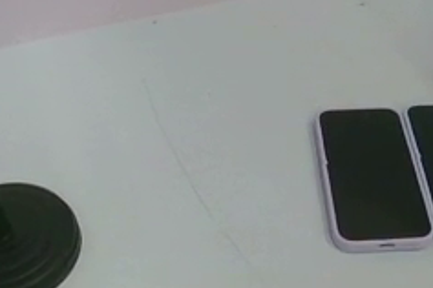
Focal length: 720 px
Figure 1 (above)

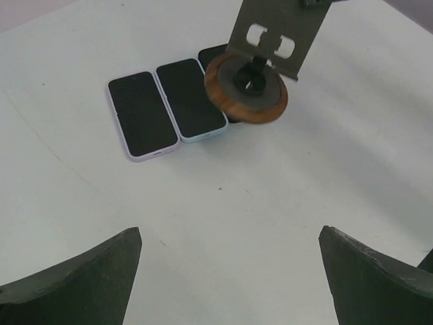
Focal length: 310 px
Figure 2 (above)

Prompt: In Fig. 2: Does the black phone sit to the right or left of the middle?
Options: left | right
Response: left

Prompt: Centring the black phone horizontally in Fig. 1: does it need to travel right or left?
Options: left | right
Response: left

